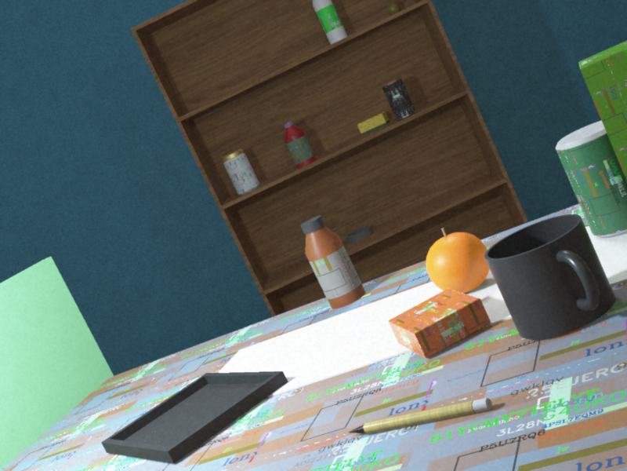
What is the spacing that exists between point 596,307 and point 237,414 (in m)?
0.398

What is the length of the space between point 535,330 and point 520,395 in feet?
0.322

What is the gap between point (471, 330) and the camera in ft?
2.862

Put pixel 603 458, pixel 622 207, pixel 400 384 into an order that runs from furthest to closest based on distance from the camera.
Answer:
pixel 622 207, pixel 400 384, pixel 603 458

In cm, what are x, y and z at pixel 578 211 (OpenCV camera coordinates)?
(32.7, -3.0, 113.1)

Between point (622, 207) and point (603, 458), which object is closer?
point (603, 458)

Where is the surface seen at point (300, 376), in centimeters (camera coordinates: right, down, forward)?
(-1.4, 15.3, 99.6)

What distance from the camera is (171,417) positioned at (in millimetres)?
1065

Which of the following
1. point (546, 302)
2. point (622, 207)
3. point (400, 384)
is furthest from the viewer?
point (622, 207)

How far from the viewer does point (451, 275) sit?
984mm

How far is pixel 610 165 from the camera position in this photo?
0.934 meters

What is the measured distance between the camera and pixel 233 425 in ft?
3.110

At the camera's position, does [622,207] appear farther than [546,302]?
Yes

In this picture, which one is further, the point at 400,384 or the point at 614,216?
the point at 614,216

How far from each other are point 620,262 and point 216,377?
493 millimetres

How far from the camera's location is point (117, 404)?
127.3 centimetres

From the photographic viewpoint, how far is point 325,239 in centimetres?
120.4

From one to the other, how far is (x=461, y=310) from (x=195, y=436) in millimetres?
297

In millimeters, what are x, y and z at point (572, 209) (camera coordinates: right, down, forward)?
(326, -32, 1151)

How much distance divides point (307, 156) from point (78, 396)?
1614 millimetres

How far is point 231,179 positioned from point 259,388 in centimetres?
199.9

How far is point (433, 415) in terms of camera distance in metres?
0.718

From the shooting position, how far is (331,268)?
3.951 ft
